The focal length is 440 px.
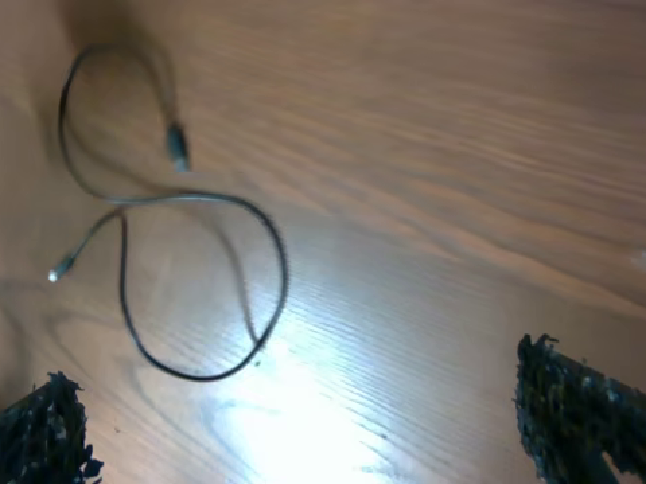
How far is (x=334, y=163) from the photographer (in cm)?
36.5

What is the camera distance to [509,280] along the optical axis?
1.113 feet

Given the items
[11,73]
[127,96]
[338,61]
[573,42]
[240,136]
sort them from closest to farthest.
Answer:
[573,42] < [338,61] < [240,136] < [127,96] < [11,73]

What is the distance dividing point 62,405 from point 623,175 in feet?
1.16

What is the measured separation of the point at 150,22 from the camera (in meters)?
0.40

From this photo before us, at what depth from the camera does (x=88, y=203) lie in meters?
0.43

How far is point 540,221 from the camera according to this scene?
0.33 m

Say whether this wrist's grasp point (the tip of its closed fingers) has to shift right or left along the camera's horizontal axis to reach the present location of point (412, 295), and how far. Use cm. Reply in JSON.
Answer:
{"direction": "right", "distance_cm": 8.0}

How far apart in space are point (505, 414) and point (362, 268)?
155 mm

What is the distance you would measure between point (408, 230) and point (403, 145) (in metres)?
0.07

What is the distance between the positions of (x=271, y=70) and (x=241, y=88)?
3.1cm

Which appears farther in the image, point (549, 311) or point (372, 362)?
point (372, 362)

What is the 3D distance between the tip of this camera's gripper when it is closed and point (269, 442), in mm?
347

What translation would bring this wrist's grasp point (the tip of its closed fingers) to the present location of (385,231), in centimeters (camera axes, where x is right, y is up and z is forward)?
(5.9, 4.3, 26.5)

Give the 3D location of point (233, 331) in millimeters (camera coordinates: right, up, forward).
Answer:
(-84, -84, 402)

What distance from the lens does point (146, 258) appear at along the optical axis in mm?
421

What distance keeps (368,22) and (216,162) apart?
17.3cm

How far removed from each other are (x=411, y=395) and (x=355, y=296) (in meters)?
0.09

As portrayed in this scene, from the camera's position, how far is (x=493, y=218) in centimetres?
33.8

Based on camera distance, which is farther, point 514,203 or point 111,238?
point 111,238

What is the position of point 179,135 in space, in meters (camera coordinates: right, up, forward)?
(-0.135, 0.100, 0.398)

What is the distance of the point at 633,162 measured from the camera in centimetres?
31.3

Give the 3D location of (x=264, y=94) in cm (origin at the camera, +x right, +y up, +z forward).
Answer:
(-5.1, 12.8, 37.5)

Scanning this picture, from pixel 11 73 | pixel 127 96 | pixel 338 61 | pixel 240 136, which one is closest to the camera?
pixel 338 61

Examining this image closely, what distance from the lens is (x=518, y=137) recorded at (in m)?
0.33

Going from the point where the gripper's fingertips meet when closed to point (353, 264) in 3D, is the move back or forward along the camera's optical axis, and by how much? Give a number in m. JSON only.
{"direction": "forward", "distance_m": 0.273}

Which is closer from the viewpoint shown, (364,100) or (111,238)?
(364,100)
